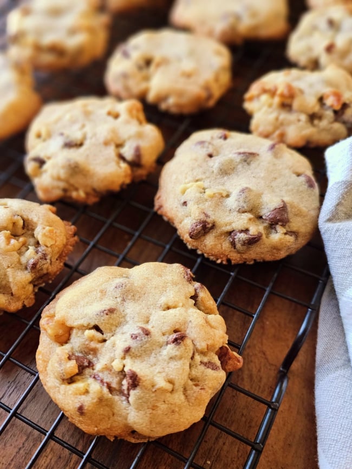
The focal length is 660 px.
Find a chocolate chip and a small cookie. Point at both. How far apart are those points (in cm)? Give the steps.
Chocolate chip: at (243, 238), depth ≈ 24.4 cm
Small cookie: at (134, 350), depth ≈ 22.0 cm
Difference in the image plane ≈ 5.4 cm
Depth difference = 24.4 - 22.0 = 2.4 cm
Straight-line distance = √(difference in the image plane² + depth difference²) = √(5.4² + 2.4²) = 5.9 cm
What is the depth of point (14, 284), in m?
0.239
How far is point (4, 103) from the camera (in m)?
0.315
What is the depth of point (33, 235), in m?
0.251
